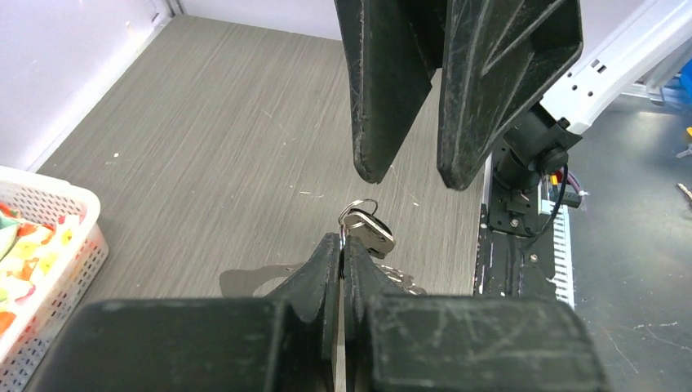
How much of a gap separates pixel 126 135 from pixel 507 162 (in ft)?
2.073

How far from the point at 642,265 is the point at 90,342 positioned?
633 millimetres

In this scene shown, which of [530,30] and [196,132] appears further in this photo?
[196,132]

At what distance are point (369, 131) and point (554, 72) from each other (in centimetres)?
7.4

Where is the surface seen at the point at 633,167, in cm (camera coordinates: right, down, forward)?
(47.3, -5.1, 57.3)

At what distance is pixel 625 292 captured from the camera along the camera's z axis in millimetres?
464

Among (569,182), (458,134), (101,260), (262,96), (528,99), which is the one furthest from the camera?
(262,96)

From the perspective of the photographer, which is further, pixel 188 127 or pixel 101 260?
pixel 188 127

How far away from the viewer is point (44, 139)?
1.959 ft

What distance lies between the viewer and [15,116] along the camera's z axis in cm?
55.5

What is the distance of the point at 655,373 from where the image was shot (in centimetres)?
41.4

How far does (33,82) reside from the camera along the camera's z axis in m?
0.568

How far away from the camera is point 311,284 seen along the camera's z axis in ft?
0.292

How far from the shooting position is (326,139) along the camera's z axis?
606 millimetres

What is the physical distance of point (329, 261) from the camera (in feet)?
0.356

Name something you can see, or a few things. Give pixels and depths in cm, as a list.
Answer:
- white basket (57,215): 46.9 cm

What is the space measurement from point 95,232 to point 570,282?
0.623m

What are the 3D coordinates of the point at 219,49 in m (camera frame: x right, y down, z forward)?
(-0.265, -0.311, 0.733)
